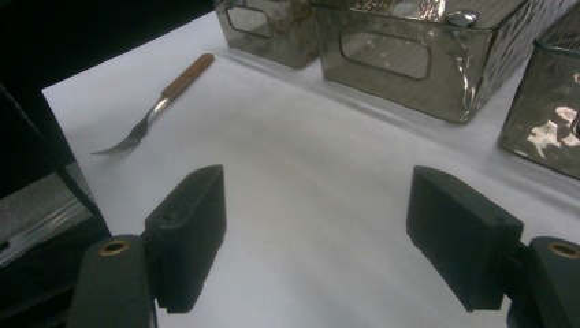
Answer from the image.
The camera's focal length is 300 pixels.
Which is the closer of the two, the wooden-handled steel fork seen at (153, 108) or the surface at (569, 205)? the surface at (569, 205)
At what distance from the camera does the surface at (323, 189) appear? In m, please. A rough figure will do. 0.22 metres
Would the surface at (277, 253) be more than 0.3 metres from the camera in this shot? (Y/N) N
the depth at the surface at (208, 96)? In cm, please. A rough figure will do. 34 centimetres
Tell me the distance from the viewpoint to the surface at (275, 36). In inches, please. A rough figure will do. 13 inches
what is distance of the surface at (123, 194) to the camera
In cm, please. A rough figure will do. 25 centimetres
